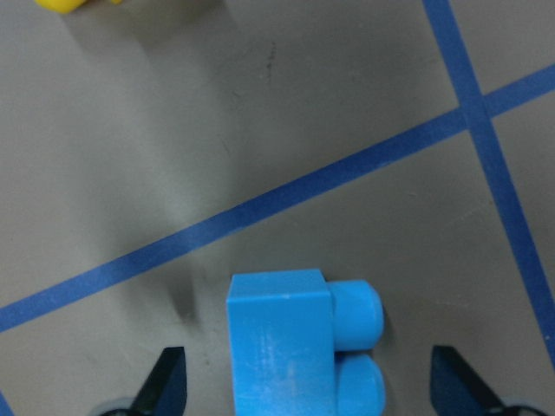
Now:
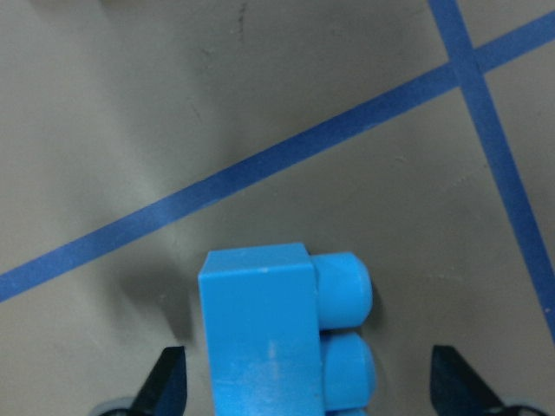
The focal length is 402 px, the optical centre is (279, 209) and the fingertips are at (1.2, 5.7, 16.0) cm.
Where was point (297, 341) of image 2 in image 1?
[314, 361]
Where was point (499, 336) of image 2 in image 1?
[501, 360]
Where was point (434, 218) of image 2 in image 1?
[442, 249]
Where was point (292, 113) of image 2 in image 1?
[313, 151]
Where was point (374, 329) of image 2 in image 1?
[384, 352]
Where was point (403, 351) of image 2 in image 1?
[411, 372]
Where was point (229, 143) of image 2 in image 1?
[254, 176]
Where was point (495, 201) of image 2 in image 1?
[500, 235]
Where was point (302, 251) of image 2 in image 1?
[319, 278]
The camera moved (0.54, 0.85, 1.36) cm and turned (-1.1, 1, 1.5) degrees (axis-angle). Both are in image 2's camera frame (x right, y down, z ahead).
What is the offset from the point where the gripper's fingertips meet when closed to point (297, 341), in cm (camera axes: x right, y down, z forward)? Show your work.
Match in image 1: (314, 361)
Lens distortion: small
Corrected for the turn = (314, 361) rotated by (1.1, -1, -1.5) degrees = (311, 351)
Parallax in x = 311 - 297 = 14 px
Pixels from centre = 311 - 279 = 32 px
Depth = (focal length × move right - pixels from centre × move ahead) / parallax = (402 × 0.54 - 32 × 1.36) / 14 = (217.08 - 43.52) / 14 = 173.56 / 14 = 12.4 cm
Right of the camera = (x - centre x) × depth / focal length = (297 - 279) × 12.4 / 402 = 0.6 cm
Down from the camera = (y - centre y) × depth / focal length = (341 - 209) × 12.4 / 402 = 4.1 cm
Offset = (right, down, depth) - fingertips = (0.6, 4.1, 12.4) - (1.2, 5.7, 16.0) = (-0.6, -1.6, -3.6) cm
Between the fingers? no
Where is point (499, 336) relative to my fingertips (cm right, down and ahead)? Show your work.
Match in image 1: (501, 360)
Lens distortion: small
Corrected for the turn = (501, 360) rotated by (1.1, -1, -1.5) degrees = (494, 344)
Parallax in y = 344 - 336 = 8 px, too small to triangulate
Depth by eye ≈ 16.9 cm
Right of the camera = (x - centre x) × depth / focal length = (499 - 279) × 16.9 / 402 = 9.2 cm
Down from the camera = (y - centre y) × depth / focal length = (336 - 209) × 16.9 / 402 = 5.3 cm
Offset = (right, down, depth) - fingertips = (9.2, 5.3, 16.9) - (1.2, 5.7, 16.0) = (8.0, -0.4, 0.9) cm
Between the fingers? no
